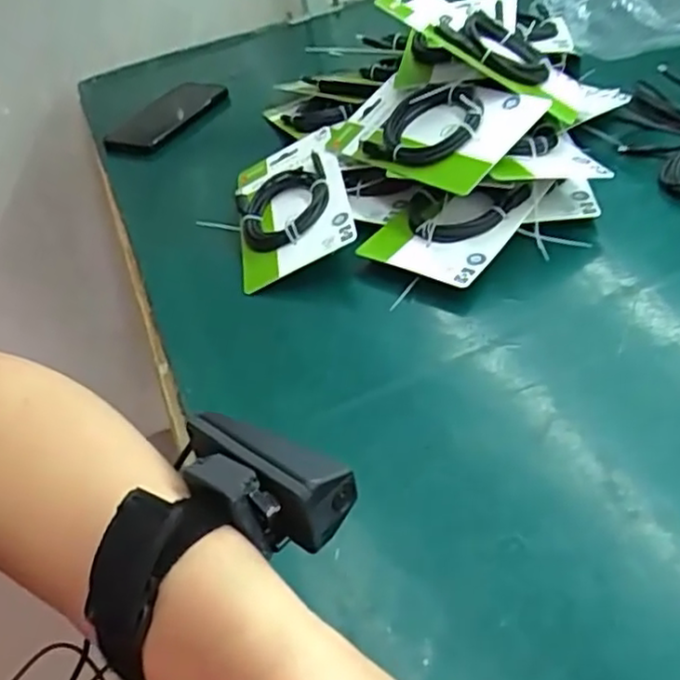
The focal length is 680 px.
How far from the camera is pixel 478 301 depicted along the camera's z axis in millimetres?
483

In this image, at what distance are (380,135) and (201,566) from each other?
0.426m

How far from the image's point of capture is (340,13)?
3.335 ft

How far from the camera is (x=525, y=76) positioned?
54.1 cm

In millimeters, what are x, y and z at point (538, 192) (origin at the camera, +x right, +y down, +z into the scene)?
(154, -115, 531)

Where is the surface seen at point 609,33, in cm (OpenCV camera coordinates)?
(29.0, -33.0, 73.2)

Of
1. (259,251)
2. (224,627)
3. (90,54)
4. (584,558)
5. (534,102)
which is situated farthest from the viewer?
(90,54)

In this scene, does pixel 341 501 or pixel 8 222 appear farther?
pixel 8 222

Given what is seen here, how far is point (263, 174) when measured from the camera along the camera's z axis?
0.639 metres

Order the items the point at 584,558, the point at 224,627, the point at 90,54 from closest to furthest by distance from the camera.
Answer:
the point at 224,627 < the point at 584,558 < the point at 90,54

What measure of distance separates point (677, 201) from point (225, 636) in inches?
19.80

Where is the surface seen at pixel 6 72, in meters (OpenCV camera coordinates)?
(-0.568, -0.457, 1.163)

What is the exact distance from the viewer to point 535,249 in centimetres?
52.4

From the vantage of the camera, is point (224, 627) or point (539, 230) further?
point (539, 230)

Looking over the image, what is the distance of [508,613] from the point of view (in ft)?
1.037

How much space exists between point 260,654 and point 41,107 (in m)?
1.249

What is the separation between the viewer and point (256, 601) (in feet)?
0.696

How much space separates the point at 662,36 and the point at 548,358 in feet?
1.516

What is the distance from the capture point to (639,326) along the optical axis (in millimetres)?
440

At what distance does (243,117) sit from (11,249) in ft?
2.039

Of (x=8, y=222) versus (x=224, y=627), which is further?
(x=8, y=222)

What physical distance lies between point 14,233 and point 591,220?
106.7cm

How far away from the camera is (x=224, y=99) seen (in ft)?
2.799
